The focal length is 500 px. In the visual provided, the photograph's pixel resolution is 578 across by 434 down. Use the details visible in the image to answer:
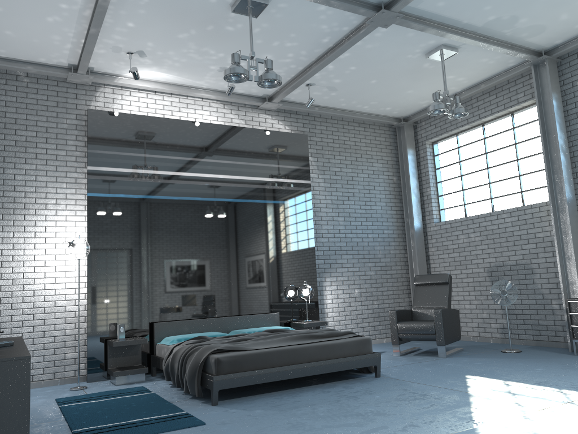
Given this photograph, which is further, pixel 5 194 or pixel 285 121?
pixel 285 121

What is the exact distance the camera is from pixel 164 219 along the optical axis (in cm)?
688

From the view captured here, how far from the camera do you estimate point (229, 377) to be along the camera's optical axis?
454 cm

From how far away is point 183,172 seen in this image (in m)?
7.12

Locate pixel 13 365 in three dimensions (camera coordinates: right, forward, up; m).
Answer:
(-1.64, 2.97, -0.88)

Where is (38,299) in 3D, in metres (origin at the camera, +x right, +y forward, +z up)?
(-3.06, 6.13, -1.00)

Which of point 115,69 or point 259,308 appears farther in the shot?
point 259,308

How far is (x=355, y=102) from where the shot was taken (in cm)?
833

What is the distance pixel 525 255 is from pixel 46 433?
641 cm

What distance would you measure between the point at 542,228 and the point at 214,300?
4.74 metres

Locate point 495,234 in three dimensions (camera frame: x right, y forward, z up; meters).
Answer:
(3.19, 7.75, -0.27)

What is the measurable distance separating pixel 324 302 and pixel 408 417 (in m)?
4.40

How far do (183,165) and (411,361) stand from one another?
13.3 feet

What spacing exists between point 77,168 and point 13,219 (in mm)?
1001

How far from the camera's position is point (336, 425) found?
3621 mm

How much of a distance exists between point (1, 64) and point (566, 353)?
309 inches

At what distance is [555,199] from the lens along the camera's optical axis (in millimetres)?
6681

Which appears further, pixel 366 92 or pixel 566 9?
pixel 366 92

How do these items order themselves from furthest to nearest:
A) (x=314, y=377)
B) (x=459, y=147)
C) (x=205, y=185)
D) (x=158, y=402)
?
(x=459, y=147)
(x=205, y=185)
(x=314, y=377)
(x=158, y=402)

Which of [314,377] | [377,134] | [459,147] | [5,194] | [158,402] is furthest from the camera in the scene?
[377,134]

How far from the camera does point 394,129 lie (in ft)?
30.9

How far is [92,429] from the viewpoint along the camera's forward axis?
384 cm

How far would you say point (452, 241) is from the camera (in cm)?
849
